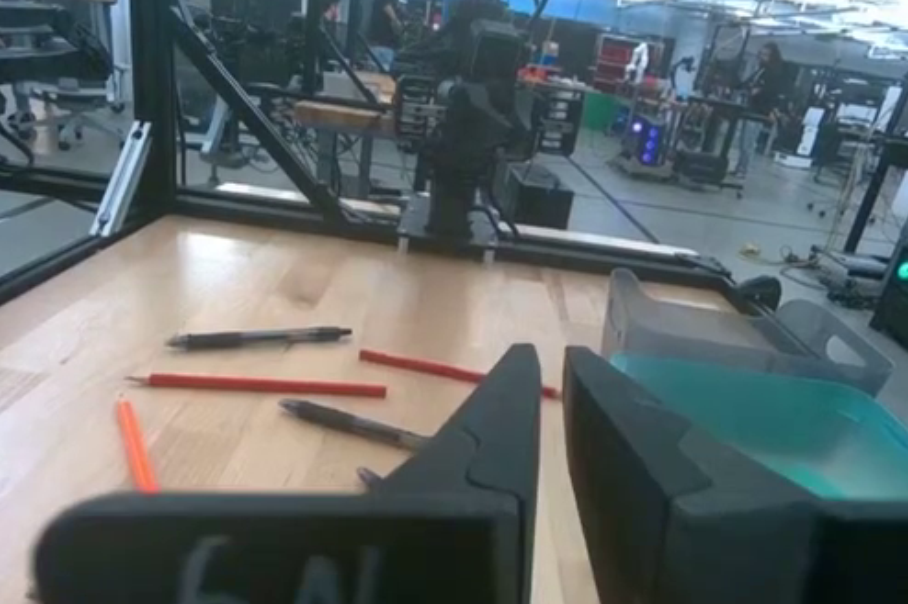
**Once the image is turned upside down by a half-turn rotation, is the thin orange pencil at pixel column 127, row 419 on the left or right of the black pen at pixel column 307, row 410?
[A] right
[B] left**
A

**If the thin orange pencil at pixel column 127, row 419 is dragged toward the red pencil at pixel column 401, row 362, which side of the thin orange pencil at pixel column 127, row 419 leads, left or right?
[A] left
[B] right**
B

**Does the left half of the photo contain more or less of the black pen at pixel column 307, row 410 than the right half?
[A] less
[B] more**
B

